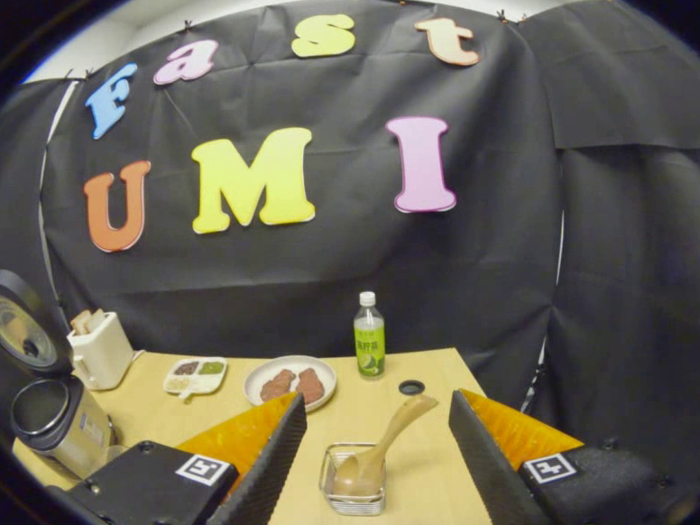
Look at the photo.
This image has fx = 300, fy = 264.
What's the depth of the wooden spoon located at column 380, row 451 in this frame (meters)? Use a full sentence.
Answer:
From the lens, the wooden spoon located at column 380, row 451 is about 0.267 meters away.
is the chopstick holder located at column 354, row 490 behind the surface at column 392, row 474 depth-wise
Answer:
No.
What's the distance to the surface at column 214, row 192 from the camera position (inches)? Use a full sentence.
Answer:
The surface at column 214, row 192 sits 29.7 inches from the camera.
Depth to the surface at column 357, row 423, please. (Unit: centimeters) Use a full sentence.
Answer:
Measured from the camera, the surface at column 357, row 423 is 44.4 centimeters away.
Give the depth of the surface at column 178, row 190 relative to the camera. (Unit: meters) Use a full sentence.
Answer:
The surface at column 178, row 190 lies at roughly 0.734 meters from the camera.
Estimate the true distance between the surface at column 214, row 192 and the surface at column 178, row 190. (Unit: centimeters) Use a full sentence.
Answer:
The distance of the surface at column 214, row 192 from the surface at column 178, row 190 is about 12.4 centimeters.
